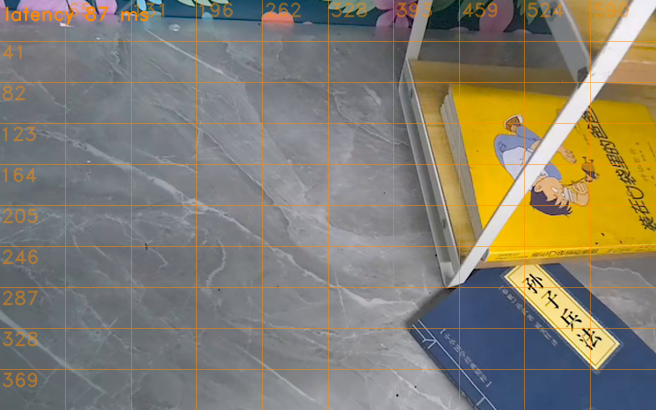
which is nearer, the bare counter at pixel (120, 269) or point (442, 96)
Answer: The bare counter at pixel (120, 269).
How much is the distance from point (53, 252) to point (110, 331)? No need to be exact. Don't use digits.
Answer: Seven centimetres.
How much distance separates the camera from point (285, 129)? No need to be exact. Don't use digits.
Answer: Forty-three centimetres.
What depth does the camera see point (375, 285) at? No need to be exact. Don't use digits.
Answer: Thirty-five centimetres.
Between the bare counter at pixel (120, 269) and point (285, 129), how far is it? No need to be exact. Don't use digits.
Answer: Seventeen centimetres.
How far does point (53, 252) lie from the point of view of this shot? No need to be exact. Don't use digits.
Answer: Thirty-five centimetres.
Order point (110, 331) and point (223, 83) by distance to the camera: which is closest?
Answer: Point (110, 331).
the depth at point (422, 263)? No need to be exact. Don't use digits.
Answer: Thirty-seven centimetres.
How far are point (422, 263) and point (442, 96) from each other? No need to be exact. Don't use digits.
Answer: Fifteen centimetres.
